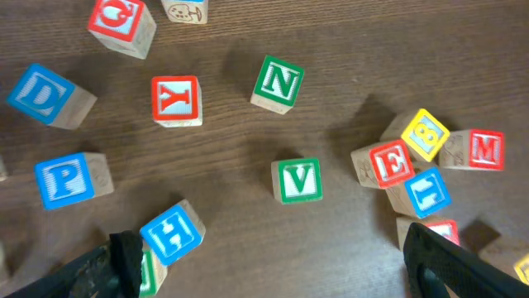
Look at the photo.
If a laser dot intended for the blue-topped block seen at (173, 233) fell on the green block seen at (296, 174), would the dot be off to the right or left of where it should be?
A. right
B. left
-> A
After a left-right flip of the image, is the green block seen at (296, 174) to the right or left of the blue-topped block seen at (173, 233)?
A. left
B. right
-> A
